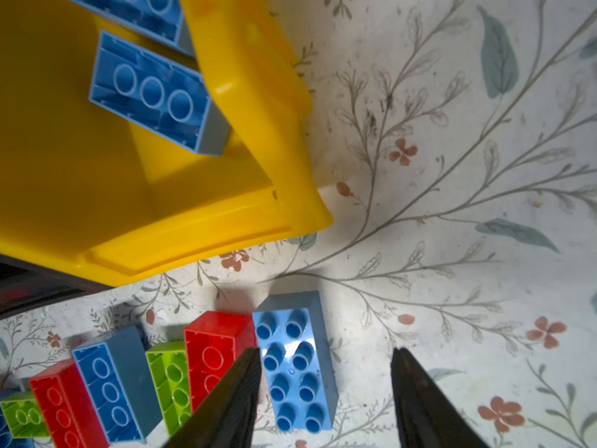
[request] Seen from the camera, to align the gripper with the green brick at (166, 355), should I move the gripper left or right?
[reply] left
[request] Suppose a hand presses on the camera-view right side of the green brick at (166, 355) and shoves it sideways; will the green brick at (166, 355) go toward the gripper or away from the gripper?
[reply] away from the gripper
